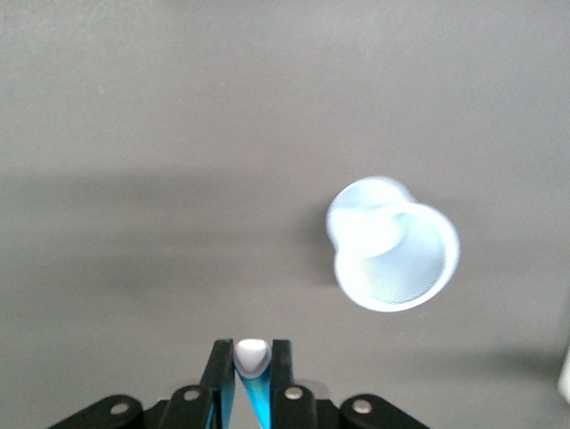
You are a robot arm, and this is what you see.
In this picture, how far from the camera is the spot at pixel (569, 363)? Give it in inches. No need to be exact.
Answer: About 19 inches
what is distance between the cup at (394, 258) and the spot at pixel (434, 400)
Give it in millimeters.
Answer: About 219 millimeters
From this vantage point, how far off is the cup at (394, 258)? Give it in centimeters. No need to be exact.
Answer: About 39 centimeters
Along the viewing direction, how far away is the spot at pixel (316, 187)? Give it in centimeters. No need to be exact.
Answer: About 39 centimeters
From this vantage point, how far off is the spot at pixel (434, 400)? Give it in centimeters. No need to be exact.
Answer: About 48 centimeters
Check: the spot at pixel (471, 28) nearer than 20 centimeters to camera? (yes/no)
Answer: No
